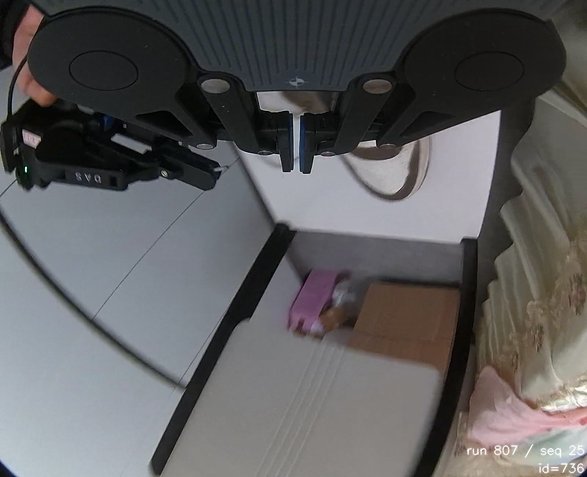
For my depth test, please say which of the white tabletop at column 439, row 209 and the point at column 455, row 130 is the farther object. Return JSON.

{"value": "white tabletop at column 439, row 209"}

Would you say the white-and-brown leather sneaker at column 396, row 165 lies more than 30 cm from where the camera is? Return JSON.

{"value": false}

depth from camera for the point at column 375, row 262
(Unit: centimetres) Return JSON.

{"value_cm": 107.6}

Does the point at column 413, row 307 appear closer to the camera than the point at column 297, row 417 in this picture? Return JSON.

{"value": false}

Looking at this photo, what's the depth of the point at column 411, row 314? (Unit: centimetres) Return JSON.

{"value_cm": 90.6}

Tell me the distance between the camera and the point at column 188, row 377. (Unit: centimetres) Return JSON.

{"value_cm": 72.5}

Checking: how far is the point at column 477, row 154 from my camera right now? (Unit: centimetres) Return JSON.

{"value_cm": 25.2}

